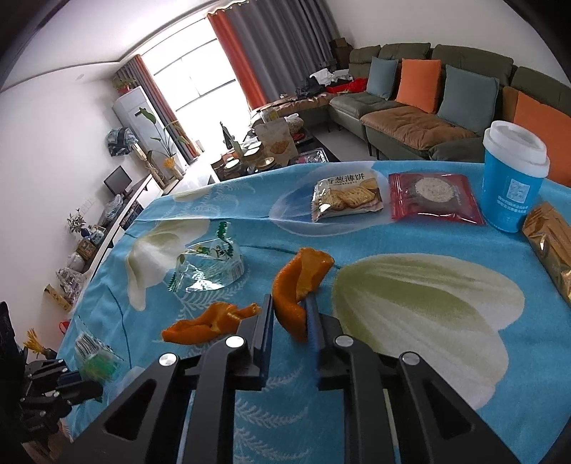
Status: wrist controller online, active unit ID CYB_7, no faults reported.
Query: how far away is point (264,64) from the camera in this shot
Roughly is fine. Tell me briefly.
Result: That's 243 cm.
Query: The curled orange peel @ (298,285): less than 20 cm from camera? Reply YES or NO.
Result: YES.
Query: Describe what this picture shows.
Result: Two dark gripper fingers reach over a blue patterned table with curled orange pieces, shiny packets, a clear crumpled wrapper and a blue cup, with a sofa and a window behind.
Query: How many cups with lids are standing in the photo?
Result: One
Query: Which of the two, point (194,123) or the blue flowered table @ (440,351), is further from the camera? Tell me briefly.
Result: Point (194,123) is further.
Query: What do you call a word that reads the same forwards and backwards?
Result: A palindrome
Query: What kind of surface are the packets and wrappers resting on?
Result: They are on a table covered with a blue cloth that has a pale flower and leaf pattern.
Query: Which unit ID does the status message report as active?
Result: The active unit ID is CYB_7.
